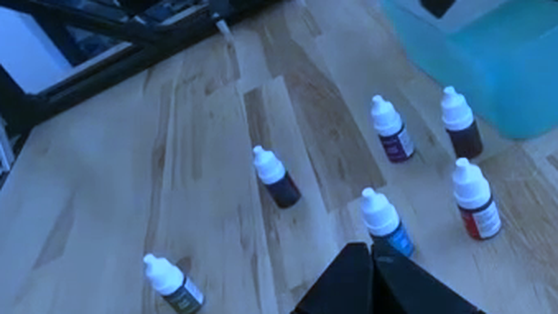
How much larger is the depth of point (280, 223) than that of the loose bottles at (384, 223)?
3.6 in
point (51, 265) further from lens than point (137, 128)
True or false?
false
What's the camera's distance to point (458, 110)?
12.1 in
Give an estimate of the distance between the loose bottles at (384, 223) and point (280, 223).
4.2 in
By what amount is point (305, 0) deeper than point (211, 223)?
11.3 in
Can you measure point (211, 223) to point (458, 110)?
7.8 in
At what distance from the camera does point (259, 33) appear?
26.5 in
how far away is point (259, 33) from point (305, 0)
3.0 in
